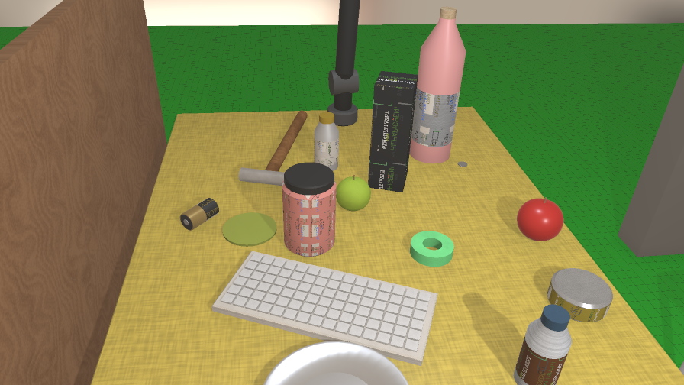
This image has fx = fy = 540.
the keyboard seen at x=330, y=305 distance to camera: 30 inches
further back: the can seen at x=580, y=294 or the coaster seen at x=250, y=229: The coaster
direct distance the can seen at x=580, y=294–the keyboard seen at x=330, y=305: 14 inches
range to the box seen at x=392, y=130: 39 inches
